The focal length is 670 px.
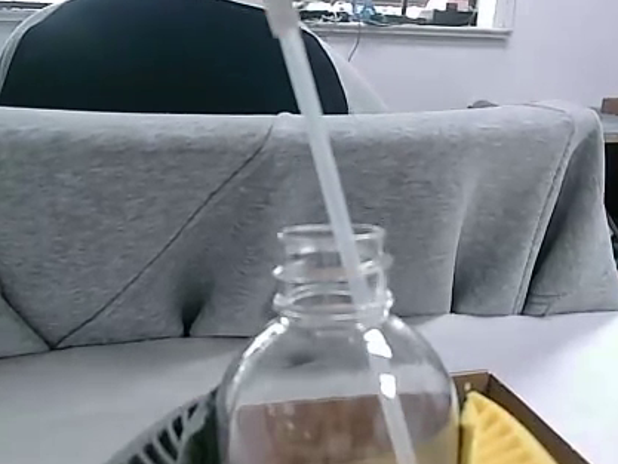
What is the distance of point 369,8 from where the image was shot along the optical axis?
2466 millimetres

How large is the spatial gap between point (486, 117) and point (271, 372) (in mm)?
357

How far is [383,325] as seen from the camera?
0.12 m

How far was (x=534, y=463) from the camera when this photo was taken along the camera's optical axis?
10.2 centimetres

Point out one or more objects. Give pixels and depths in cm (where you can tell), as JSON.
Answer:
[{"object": "grey sofa", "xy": [49, 215], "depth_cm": 38.4}, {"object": "thin dip tube", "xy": [322, 172]}]

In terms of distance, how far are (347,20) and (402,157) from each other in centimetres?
214.6

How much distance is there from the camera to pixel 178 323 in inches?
19.02

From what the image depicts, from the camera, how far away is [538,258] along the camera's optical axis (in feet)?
1.77

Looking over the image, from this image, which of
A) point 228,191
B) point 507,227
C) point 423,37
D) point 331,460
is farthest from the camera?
point 423,37

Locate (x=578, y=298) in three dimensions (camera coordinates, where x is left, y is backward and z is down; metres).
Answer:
(-0.224, -0.557, 0.056)

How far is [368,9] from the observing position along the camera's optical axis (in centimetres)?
246.0

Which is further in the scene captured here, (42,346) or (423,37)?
(423,37)

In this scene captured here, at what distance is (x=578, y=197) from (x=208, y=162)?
10.96 inches

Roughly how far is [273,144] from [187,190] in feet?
0.19

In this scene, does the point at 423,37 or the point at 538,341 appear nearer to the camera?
the point at 538,341

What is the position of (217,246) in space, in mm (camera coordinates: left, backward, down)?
(59, -430, 10)

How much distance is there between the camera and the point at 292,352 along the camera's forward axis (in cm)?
11.3

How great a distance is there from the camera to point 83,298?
1.443ft
